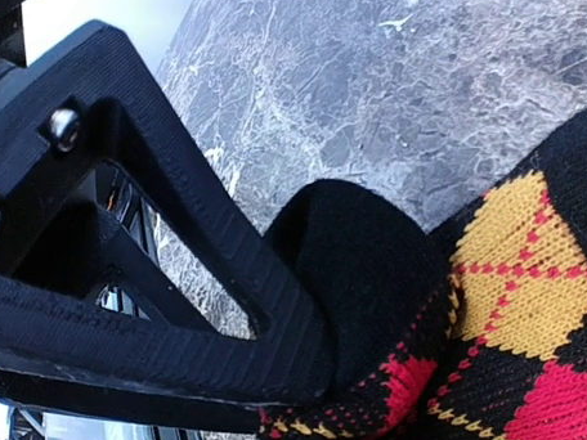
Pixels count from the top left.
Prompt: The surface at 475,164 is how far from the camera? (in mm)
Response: 101 mm

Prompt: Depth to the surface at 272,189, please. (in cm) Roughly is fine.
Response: 18 cm

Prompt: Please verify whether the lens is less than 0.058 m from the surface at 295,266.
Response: no

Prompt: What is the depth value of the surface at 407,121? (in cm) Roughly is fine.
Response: 13 cm

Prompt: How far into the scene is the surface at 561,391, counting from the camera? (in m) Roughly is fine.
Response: 0.06 m

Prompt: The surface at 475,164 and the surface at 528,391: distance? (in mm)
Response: 56 mm

